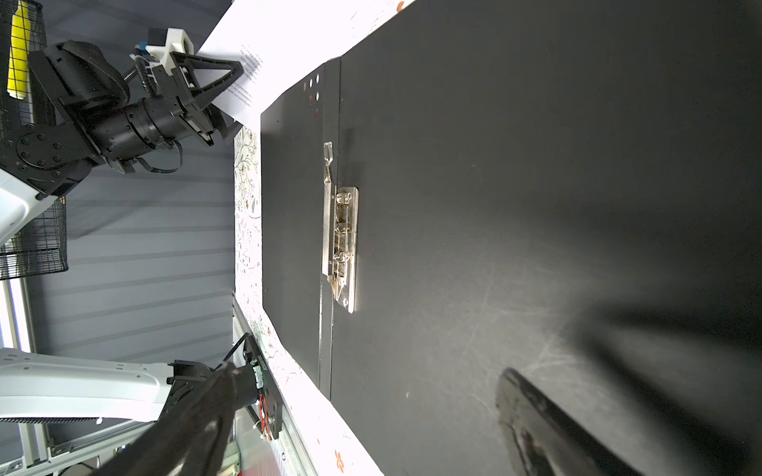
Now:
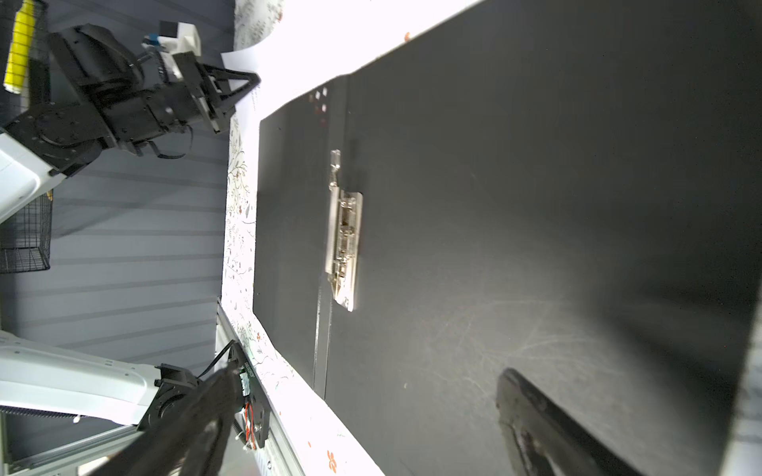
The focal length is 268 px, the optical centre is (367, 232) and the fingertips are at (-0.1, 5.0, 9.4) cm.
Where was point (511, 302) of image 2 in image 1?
[516, 313]
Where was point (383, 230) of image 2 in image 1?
[381, 227]
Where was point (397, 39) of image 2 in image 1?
[389, 11]
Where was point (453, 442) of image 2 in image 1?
[457, 460]
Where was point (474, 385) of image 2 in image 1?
[479, 402]
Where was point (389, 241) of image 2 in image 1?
[387, 239]
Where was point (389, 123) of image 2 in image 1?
[383, 109]
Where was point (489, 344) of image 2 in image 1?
[494, 358]
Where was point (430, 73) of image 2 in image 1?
[425, 49]
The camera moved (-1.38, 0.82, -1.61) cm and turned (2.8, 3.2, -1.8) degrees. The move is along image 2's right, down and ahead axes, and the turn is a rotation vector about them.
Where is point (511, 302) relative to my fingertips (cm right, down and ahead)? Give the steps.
Match in image 1: (516, 313)
Lens distortion: small
Corrected for the turn = (516, 313) rotated by (-2.8, -3.2, 1.8) degrees = (496, 329)
Disparity in y = 329 - 302 = 27 px
Pixels from centre = 329 - 232 = 97 px
Depth = (focal length * move down - pixels from centre * move ahead) / disparity = (268 * 0.82 - 97 * (-1.61)) / 27 = (219.76 - (-156.17)) / 27 = 375.93 / 27 = 13.9 cm
Right of the camera ≈ 7.5 cm
Down from the camera ≈ 3.4 cm
Offset = (right, down, depth) - fingertips = (7.5, 3.4, 13.9) - (-0.1, 5.0, 9.4) = (7.6, -1.6, 4.5) cm
If I closed now, would that point be between the fingertips? no
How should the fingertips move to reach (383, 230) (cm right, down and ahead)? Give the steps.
Match in image 1: (381, 227)
Lens distortion: small
Corrected for the turn = (381, 227) rotated by (-2.8, -3.2, 1.8) degrees = (366, 240)
Disparity in x = 366 - 383 = -17 px
Pixels from centre = 366 - 367 = -1 px
Depth = (focal length * move right - pixels from centre * move ahead) / disparity = (268 * (-1.38) - (-1) * (-1.61)) / (-17) = (-369.84 - 1.61) / (-17) = -371.45 / (-17) = 21.8 cm
Right of the camera = (x - centre x) * depth / focal length = (383 - 367) * 21.8 / 268 = 1.3 cm
Down from the camera = (y - centre y) * depth / focal length = (230 - 232) * 21.8 / 268 = -0.2 cm
Offset = (right, down, depth) - fingertips = (1.3, -0.2, 21.8) - (-0.1, 5.0, 9.4) = (1.4, -5.2, 12.4) cm
If I closed now, would that point be between the fingertips? no
